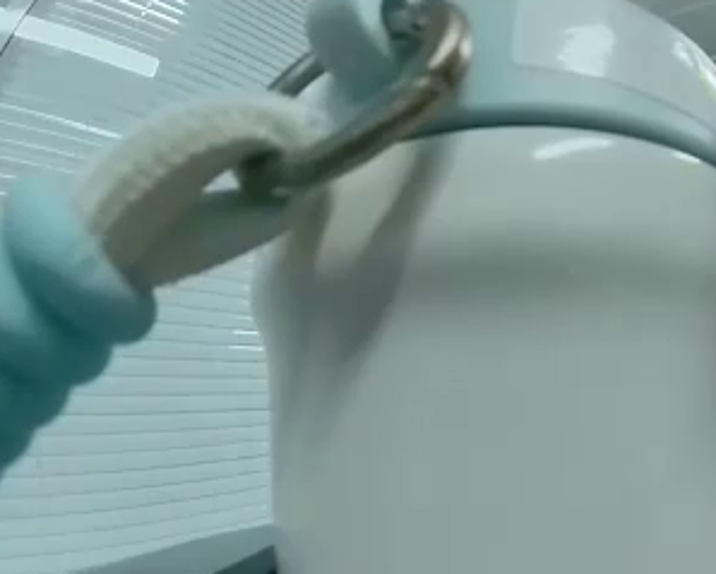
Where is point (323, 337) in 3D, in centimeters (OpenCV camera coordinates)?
(-0.7, 1.0, 7.5)

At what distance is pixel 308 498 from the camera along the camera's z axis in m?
0.07

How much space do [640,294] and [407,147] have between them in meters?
0.05

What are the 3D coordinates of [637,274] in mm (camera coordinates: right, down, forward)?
(44, -4, 47)

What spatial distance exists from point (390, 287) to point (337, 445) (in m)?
0.03

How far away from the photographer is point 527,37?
65 millimetres

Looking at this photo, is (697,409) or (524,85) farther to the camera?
(524,85)

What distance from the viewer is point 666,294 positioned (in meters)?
0.05

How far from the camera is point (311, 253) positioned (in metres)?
0.08

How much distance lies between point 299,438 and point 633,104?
96mm

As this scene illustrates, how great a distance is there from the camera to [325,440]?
69 mm

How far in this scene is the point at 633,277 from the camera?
0.05m

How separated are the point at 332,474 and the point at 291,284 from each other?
0.04 metres

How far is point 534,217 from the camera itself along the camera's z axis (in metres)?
0.06

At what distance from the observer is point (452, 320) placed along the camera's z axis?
5.9 cm

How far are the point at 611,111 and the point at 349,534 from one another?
0.09 m

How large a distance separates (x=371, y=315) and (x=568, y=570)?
0.183 ft

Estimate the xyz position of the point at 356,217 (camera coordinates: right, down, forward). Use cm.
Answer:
(0.0, -1.4, 7.5)

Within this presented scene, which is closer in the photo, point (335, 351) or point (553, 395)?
point (553, 395)

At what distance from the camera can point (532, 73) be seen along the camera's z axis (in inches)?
2.44
